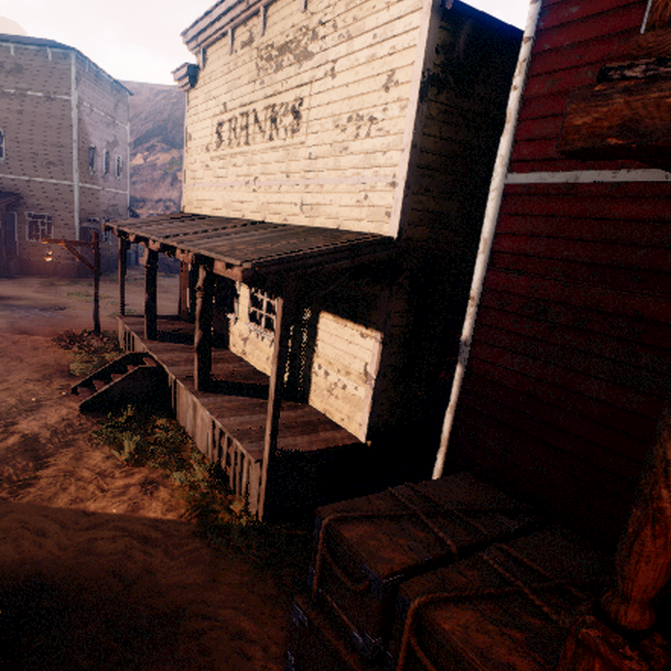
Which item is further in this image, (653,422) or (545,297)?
(545,297)

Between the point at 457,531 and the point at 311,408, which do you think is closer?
the point at 457,531

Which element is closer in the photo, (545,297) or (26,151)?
(545,297)

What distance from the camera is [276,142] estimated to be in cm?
1012

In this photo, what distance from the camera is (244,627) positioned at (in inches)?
200

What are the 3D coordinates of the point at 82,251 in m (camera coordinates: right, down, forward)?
(-13.94, -4.59, 26.25)

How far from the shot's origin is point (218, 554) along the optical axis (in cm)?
617

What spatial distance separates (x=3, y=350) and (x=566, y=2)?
573 inches

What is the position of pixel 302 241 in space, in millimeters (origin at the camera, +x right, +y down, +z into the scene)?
(-520, -1406, 7422)

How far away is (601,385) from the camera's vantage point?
4.99 m

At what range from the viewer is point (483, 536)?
4.33 metres

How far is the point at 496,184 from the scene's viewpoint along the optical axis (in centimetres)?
594

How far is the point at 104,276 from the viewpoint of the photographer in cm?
2822

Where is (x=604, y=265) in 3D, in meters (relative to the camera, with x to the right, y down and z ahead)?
(2.59, -0.66, 4.97)

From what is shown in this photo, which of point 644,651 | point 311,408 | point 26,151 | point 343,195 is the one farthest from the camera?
point 26,151

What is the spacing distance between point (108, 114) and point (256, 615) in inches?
1215

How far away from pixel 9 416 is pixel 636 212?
35.0 ft

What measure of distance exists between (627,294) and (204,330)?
664 centimetres

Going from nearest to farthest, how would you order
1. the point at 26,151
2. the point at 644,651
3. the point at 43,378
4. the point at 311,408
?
the point at 644,651
the point at 311,408
the point at 43,378
the point at 26,151

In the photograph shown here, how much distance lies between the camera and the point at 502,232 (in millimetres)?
5892

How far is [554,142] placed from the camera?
5.40m

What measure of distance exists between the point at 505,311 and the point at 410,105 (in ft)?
10.4

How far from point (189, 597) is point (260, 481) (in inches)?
73.5
